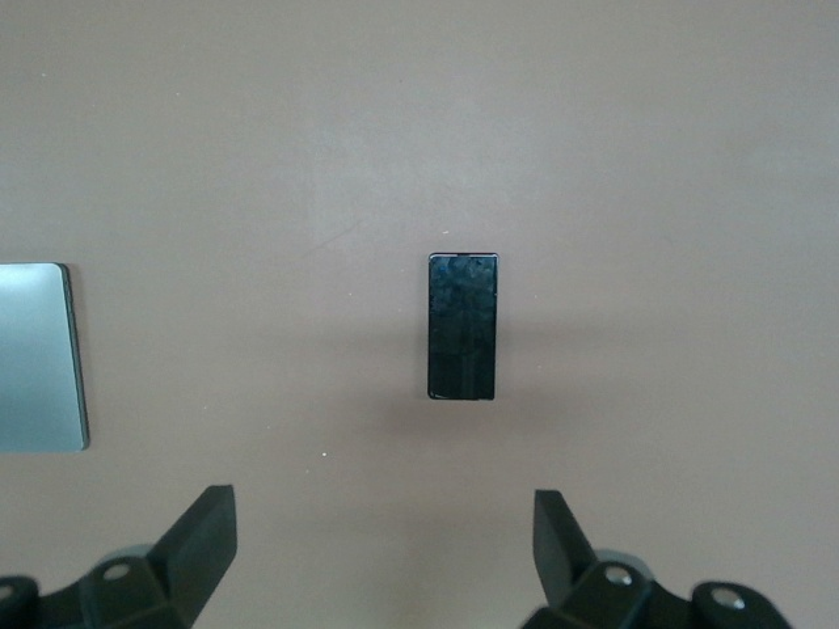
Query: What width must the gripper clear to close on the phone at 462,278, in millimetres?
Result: 70 mm.
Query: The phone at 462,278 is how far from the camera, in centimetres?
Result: 52.8 cm.
